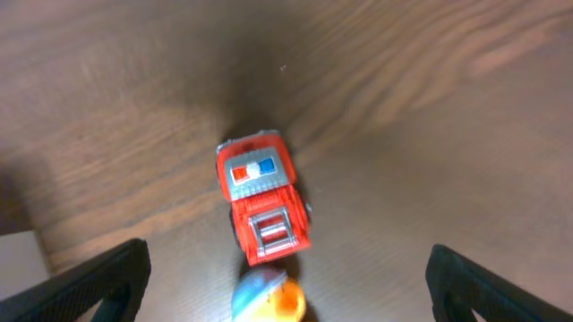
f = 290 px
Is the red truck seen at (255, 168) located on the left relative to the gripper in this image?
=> yes
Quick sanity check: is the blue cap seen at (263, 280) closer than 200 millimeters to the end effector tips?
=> yes
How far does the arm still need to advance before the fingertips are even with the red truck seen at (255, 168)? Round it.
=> Along the gripper's pointing direction, the red truck seen at (255, 168) lies ahead of the fingertips by 10 centimeters.
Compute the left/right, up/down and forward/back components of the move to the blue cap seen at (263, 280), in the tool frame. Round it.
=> In the end effector's own frame, reaching the blue cap seen at (263, 280) takes a move of 2 centimeters to the left, 10 centimeters down and 9 centimeters forward.
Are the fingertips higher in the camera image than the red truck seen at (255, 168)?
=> No.
